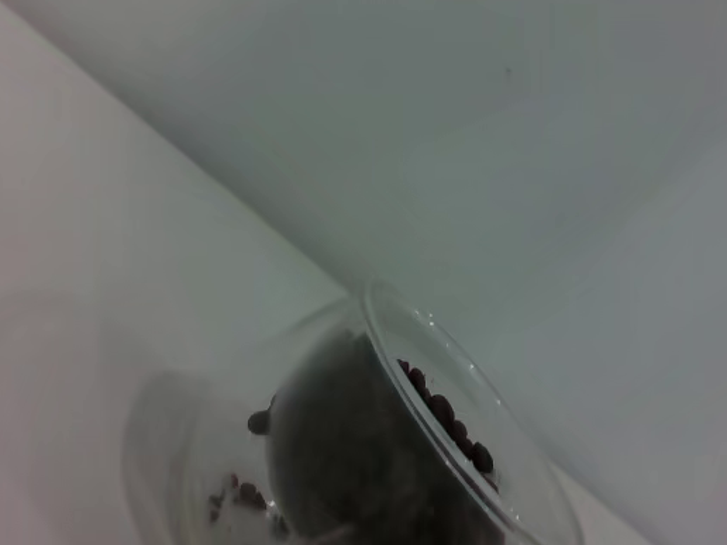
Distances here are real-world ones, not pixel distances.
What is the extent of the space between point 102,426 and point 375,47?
27.9 centimetres

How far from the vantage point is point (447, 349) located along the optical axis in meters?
0.601

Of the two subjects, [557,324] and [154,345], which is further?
[557,324]

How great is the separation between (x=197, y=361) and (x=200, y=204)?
0.421ft

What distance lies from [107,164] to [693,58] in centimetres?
34.0

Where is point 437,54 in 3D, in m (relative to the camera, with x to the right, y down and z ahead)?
(0.039, -0.116, 0.456)

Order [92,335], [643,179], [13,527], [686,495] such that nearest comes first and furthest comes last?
[13,527] → [92,335] → [643,179] → [686,495]

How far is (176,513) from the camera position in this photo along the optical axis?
0.229m

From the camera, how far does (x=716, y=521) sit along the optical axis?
82.1cm

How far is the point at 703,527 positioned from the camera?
821mm

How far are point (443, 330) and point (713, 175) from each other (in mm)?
199

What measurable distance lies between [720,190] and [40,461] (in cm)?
49.3

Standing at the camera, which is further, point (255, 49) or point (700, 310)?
point (700, 310)

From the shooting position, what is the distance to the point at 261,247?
0.439 m

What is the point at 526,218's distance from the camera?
0.545 meters

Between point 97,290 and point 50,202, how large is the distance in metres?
0.038

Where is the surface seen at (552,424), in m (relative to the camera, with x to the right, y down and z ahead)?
(0.147, 0.118, 0.677)

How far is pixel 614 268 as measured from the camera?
591mm

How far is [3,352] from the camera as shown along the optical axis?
214 mm

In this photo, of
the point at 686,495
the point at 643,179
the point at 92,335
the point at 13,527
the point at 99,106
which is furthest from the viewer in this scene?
the point at 686,495

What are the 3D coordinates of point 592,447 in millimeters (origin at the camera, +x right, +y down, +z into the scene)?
(184, 141, 706)

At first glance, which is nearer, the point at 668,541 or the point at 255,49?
the point at 255,49

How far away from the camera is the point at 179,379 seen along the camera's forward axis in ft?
0.909
